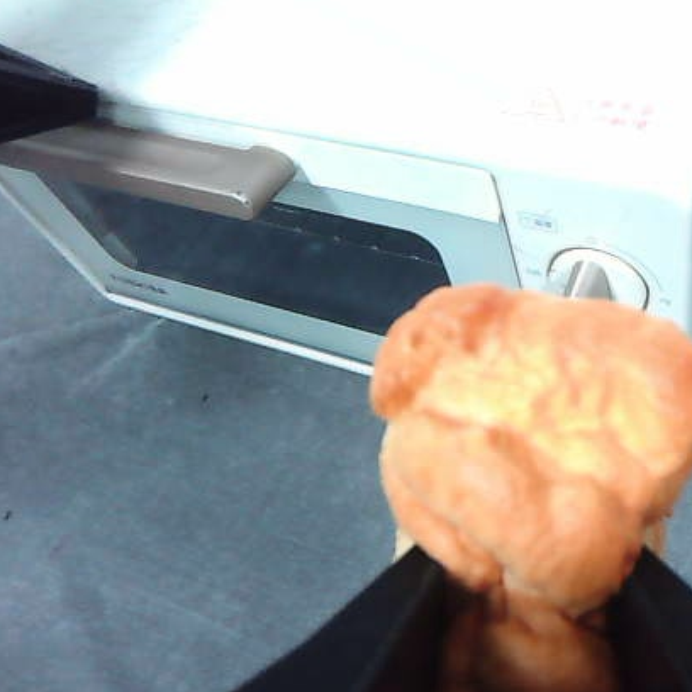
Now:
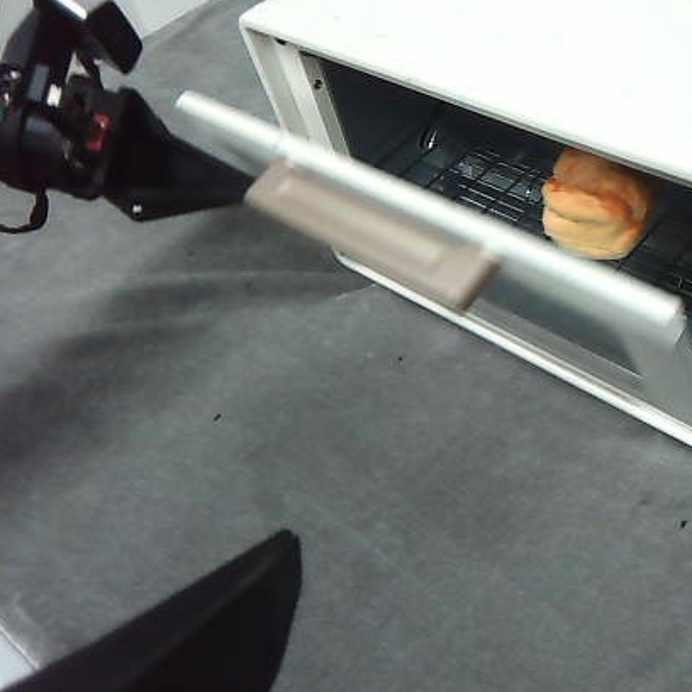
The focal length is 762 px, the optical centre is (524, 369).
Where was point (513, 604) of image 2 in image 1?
hidden
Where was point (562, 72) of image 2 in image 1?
[256, 51]
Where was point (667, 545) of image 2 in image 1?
hidden
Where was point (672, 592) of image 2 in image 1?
hidden
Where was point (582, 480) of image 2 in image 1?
hidden
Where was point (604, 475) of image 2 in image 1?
hidden
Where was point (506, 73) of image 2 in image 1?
[192, 65]
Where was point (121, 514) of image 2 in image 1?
out of view
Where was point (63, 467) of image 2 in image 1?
out of view
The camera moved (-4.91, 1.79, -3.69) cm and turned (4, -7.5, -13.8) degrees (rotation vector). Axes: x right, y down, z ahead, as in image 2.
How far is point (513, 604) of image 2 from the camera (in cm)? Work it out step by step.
Match in image 1: hidden, so can't triangulate
Depth ≈ 40.1 cm
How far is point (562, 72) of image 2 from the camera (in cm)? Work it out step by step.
Match in image 1: (256, 51)
Lens distortion: small
With the camera's turn undone = (256, 51) rotated by (-4, 7.5, 13.8) degrees = (440, 80)
Parallax in x = 440 − 562 = -122 px
Pixels from centre = 440 − 524 = -84 px
Depth = (focal length × move right − pixels from centre × move ahead) ÷ parallax = (762 × (-4.91) − (-84) × (-3.69)) ÷ (-122) = (-3741.42 − 309.96) ÷ (-122) = -4051.38 ÷ (-122) = 33.2 cm
